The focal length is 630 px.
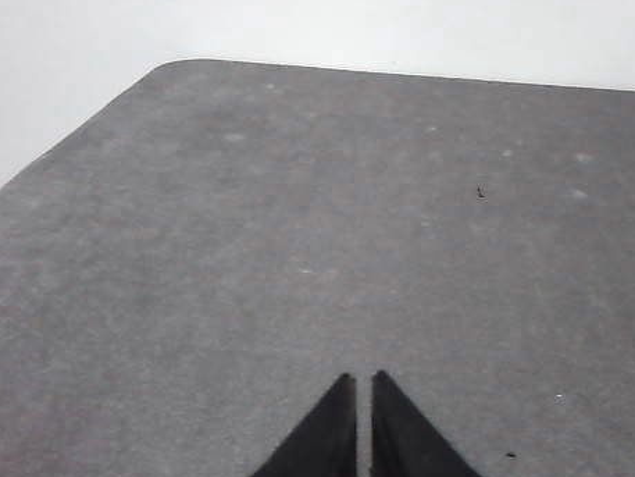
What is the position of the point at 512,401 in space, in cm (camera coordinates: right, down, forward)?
(9.2, 7.7, 29.1)

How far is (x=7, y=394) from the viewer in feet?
0.977

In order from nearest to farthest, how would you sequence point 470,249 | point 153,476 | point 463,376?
point 153,476 → point 463,376 → point 470,249

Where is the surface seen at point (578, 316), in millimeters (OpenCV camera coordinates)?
(146, 44, 345)

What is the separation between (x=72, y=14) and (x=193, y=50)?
0.135 m

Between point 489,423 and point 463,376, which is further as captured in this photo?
point 463,376

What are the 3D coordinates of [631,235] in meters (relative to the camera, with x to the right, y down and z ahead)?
(0.215, -0.002, 0.419)

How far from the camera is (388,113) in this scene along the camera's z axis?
0.606 m

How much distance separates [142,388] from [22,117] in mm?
602

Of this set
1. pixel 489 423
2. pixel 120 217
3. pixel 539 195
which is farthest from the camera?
pixel 539 195

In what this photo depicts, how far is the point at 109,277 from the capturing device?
37.4 cm

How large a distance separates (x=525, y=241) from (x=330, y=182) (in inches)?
6.01

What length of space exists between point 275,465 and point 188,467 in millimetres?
190

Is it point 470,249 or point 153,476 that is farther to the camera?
point 470,249

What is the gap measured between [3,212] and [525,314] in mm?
342

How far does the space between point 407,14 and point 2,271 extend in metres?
0.478

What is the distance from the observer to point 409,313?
13.65 inches

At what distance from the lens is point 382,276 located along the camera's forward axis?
0.377m

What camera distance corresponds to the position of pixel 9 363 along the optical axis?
1.030 ft

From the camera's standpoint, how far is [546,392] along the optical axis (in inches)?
11.65

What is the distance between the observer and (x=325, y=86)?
0.666 meters

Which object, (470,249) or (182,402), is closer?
(182,402)

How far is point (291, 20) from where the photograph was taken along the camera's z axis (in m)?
0.692
